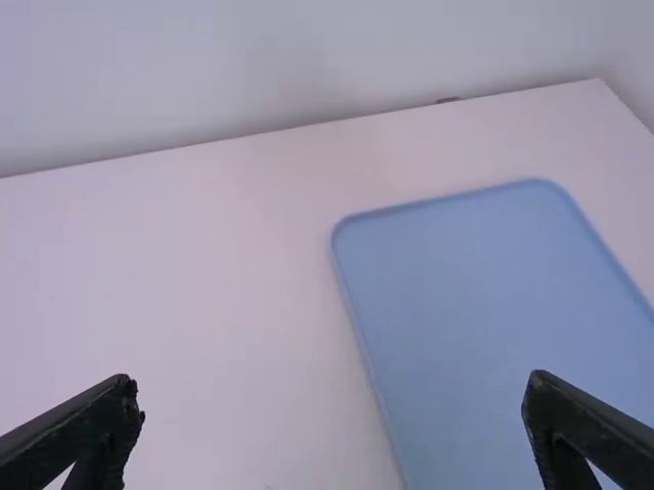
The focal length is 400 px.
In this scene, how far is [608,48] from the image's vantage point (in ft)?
1.745

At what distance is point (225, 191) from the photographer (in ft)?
1.362

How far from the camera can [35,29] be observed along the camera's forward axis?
0.323 meters

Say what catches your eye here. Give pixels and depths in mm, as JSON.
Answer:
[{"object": "blue tray", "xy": [481, 306], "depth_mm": 367}]

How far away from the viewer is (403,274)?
1.240ft

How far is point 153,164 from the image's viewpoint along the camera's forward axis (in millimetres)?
427

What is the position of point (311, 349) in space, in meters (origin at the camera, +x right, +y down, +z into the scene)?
(-0.014, 0.084, 0.337)

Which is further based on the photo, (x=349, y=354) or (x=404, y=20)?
(x=404, y=20)

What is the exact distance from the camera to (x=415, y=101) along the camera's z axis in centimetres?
51.2

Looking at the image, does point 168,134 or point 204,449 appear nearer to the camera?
point 204,449

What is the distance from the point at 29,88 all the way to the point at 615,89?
2.341 ft

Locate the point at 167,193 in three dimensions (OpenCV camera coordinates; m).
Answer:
(-0.165, -0.058, 0.409)

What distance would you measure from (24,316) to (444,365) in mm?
357

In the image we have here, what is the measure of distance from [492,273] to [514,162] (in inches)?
6.19

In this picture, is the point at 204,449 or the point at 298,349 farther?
the point at 298,349

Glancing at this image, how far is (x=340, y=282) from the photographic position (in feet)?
1.211

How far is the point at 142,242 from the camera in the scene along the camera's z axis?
0.378m

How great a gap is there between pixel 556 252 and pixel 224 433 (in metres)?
0.352
